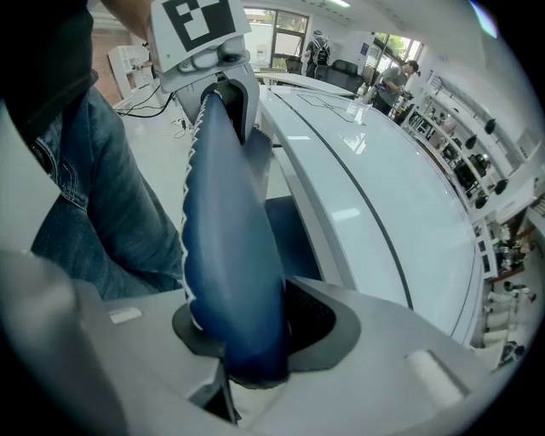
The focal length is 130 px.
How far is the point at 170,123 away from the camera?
65.32 inches

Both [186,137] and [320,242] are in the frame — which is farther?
[186,137]

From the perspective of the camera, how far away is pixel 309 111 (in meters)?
0.202

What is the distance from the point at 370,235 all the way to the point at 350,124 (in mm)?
234

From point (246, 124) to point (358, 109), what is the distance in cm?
40.0

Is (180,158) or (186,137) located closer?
(180,158)

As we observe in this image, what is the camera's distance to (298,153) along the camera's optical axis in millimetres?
129

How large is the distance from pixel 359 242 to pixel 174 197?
1.295 meters

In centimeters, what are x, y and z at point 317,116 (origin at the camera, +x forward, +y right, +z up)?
(19.5, 8.5, 17.8)

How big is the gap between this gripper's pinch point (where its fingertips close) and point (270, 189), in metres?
1.011

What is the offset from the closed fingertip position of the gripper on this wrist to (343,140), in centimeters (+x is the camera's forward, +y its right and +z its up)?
(5.1, 11.3, 15.8)

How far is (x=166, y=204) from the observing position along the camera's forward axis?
93.9 cm

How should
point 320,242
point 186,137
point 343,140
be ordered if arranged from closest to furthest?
1. point 343,140
2. point 320,242
3. point 186,137

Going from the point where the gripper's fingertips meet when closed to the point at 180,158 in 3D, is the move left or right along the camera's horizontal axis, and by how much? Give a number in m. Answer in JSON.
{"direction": "left", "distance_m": 1.024}

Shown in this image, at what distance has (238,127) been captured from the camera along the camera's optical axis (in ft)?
0.550

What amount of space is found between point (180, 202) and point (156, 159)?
89.7 cm

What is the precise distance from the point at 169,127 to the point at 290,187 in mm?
2582

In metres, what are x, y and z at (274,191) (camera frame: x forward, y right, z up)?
(1.079, 0.033, 0.189)

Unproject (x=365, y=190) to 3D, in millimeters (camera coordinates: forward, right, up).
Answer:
(113, 97, 24)

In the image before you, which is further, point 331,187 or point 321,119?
point 321,119

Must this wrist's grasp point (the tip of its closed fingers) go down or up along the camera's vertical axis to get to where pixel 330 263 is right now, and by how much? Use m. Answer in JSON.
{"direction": "down", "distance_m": 0.065}

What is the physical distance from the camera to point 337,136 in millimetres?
161

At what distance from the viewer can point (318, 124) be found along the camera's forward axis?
175 mm

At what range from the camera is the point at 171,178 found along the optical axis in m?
1.081

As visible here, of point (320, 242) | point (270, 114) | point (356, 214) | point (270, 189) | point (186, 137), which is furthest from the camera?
point (186, 137)

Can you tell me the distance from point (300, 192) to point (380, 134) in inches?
9.97

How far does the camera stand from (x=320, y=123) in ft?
0.583
